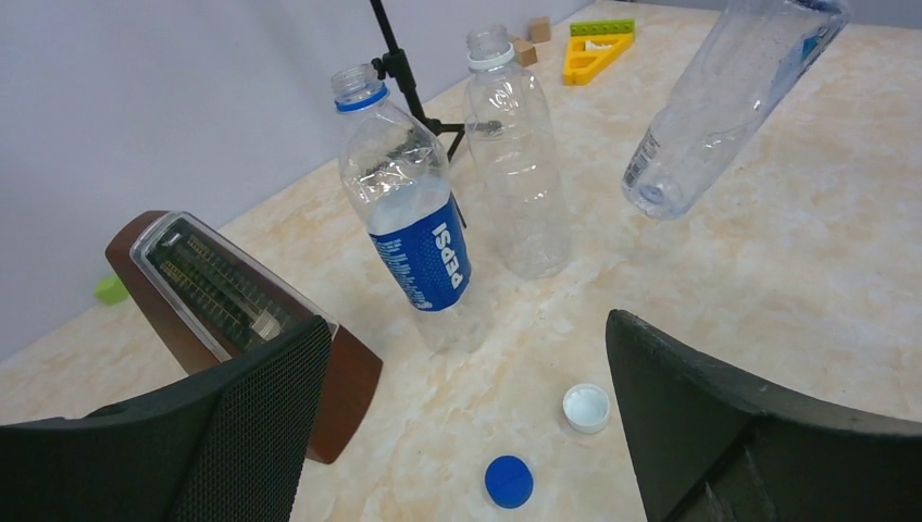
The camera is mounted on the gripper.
**Is the straight-line distance from the robot's fingertips to the white cap at (587, 405) at most 450 millimetres?**
Yes.

**Tell me: right or left, which direction moves the gripper toward the blue cap at (510, 483)?**
Right.

